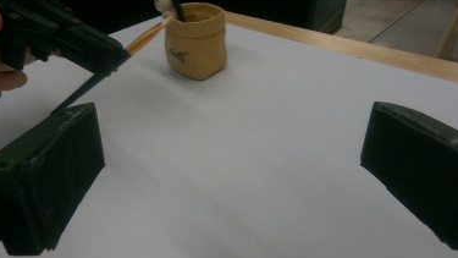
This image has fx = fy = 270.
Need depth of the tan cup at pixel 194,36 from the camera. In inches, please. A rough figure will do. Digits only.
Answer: 12
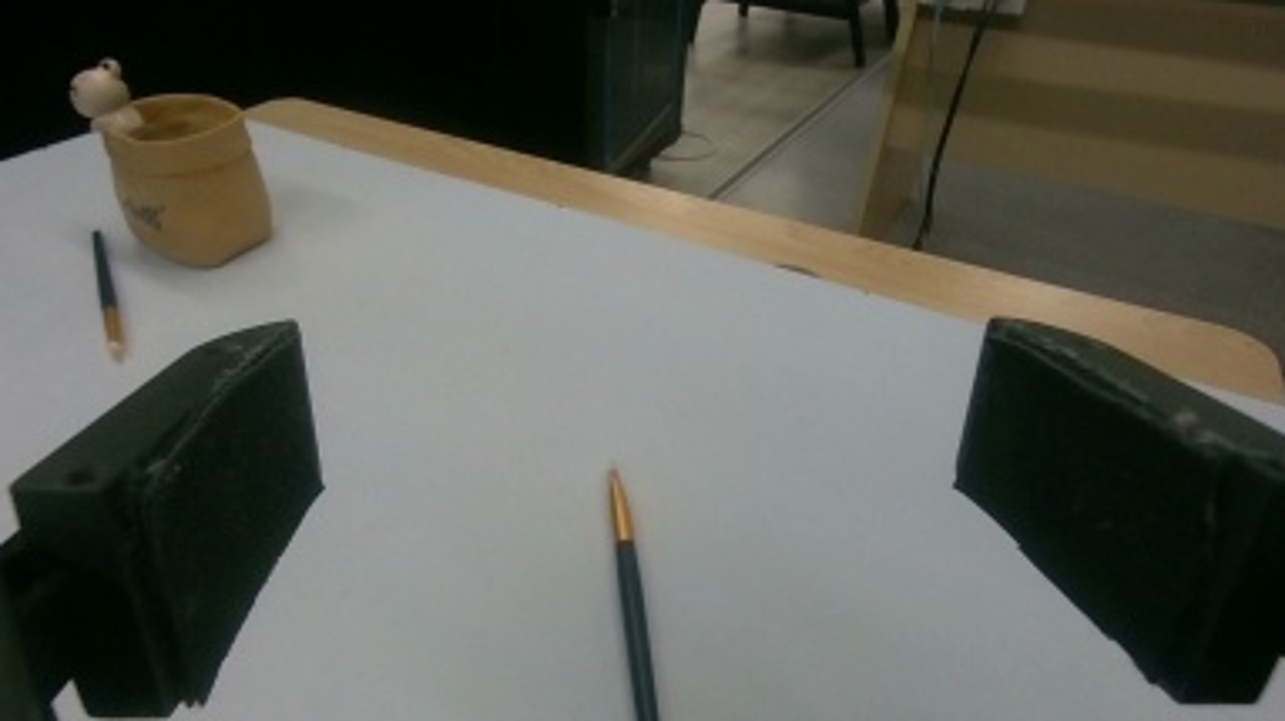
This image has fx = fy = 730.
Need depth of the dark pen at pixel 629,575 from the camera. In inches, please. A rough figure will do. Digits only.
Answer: 10
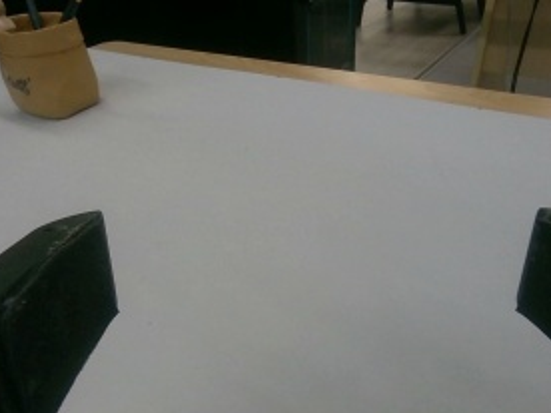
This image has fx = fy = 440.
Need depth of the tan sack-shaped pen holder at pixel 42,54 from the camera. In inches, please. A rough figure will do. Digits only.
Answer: 14
